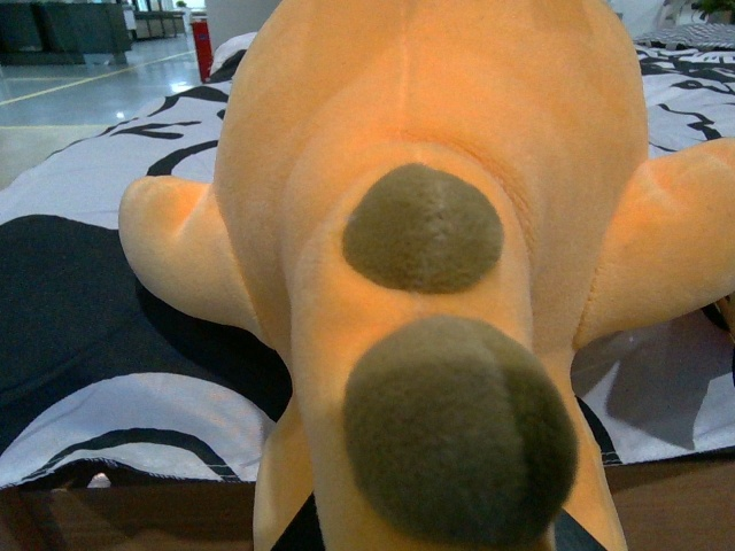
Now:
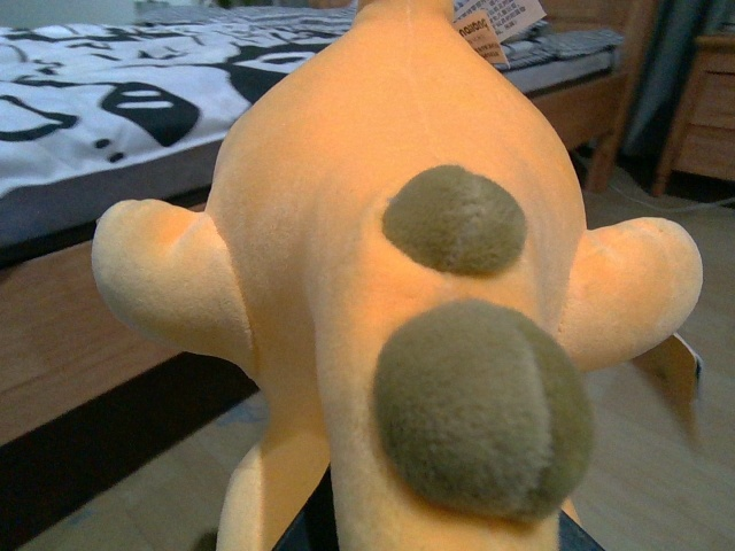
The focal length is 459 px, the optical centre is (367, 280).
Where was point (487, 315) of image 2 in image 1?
moved
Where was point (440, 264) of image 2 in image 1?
moved
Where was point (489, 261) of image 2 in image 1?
moved
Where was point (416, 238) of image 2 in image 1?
moved
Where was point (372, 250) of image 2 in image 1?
moved
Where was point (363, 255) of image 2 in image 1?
moved
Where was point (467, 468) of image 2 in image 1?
on the gripper
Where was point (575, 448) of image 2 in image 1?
on the gripper
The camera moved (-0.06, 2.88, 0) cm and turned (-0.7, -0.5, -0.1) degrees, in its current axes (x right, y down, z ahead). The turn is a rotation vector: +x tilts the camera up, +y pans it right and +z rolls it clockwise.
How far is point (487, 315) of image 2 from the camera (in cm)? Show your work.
Same point in image 1: it moved, so can't triangulate
Estimated depth: about 5.6 cm
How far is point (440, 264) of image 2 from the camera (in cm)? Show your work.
Same point in image 1: it moved, so can't triangulate
Estimated depth: about 6.2 cm
